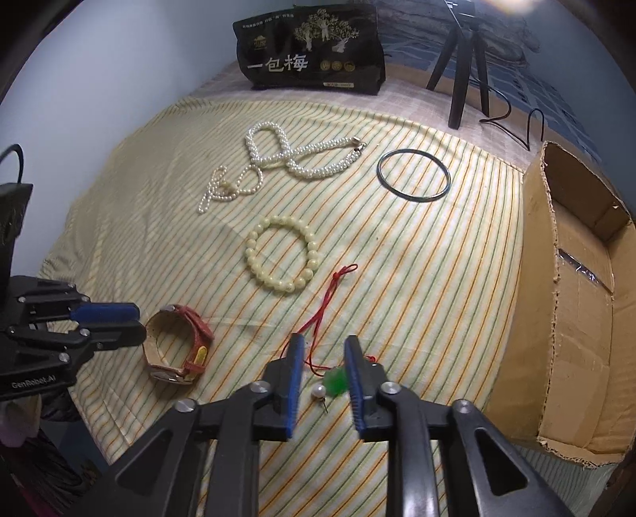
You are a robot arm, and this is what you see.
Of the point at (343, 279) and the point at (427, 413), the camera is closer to the point at (427, 413).
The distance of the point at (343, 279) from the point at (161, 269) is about 0.163 m.
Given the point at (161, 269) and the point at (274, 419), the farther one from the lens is the point at (161, 269).
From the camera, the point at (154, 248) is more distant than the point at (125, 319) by 0.063 m.
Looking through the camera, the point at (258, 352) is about 0.151 m away.
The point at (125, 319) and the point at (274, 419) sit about 0.152 m from each other.
